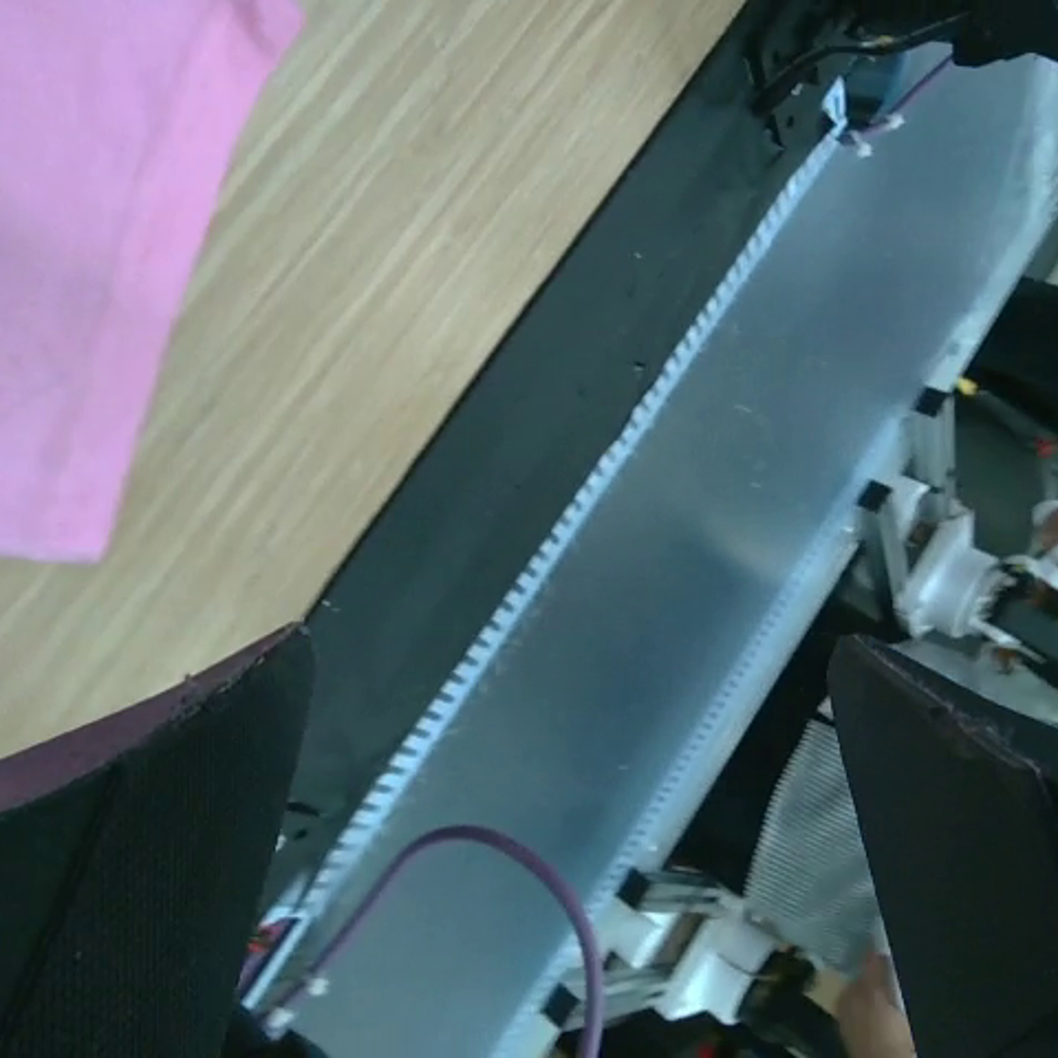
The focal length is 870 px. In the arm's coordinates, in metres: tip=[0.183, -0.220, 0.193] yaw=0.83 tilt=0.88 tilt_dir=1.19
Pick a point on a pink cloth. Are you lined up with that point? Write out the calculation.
Pink cloth: at (60, 131)
Spot straight below the gripper: (105, 360)
Gap right in the picture: about 0.006 m, ignoring height (the point only appears left of the landing spot because of the viewpoint)
Gap up in the picture: about 0.061 m
Picture right, in the arm's axes = (cos(yaw), sin(yaw)) = (cos(0.83), sin(0.83)) = (0.675, 0.738)
Picture up, in the arm's axes = (-sin(yaw), cos(yaw)) = (-0.738, 0.675)
Move = gap right * picture right + gap up * picture up = 0.006 * (0.675, 0.738) + 0.061 * (-0.738, 0.675) = (-0.041, 0.046) m
Goal = tip + move = (0.183, -0.220) + (-0.041, 0.046) = (0.142, -0.174) m
Distance to move = sqrt((-0.041)^2 + 0.046^2) = 0.062 m
Lined up (within 0.02 m)? 0.062 >= 0.02, so no
